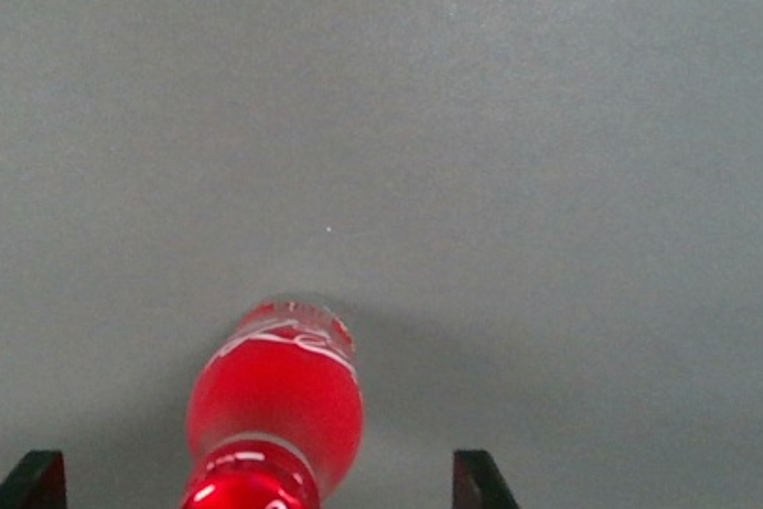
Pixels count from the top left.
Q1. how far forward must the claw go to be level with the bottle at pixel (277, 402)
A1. About 0.014 metres

